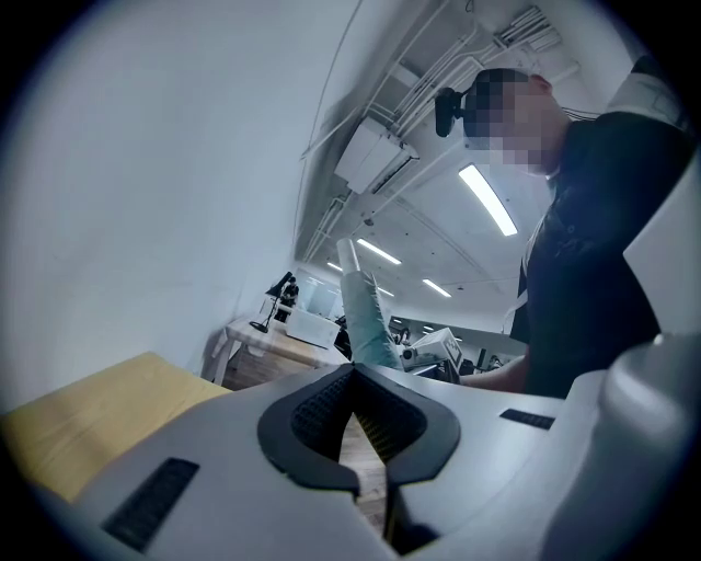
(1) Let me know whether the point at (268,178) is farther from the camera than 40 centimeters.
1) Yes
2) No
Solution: 1) Yes
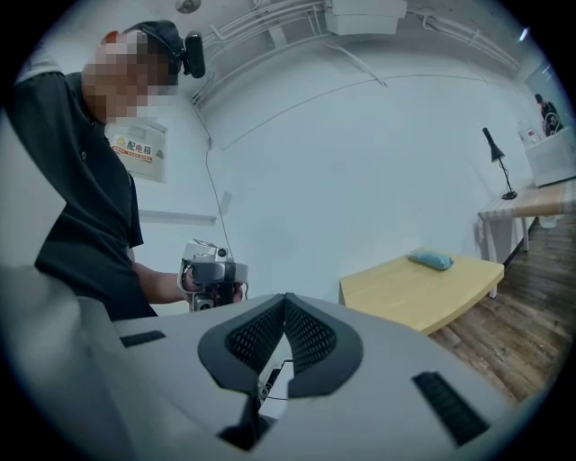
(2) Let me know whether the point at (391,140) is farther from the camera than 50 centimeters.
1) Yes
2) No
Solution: 1) Yes
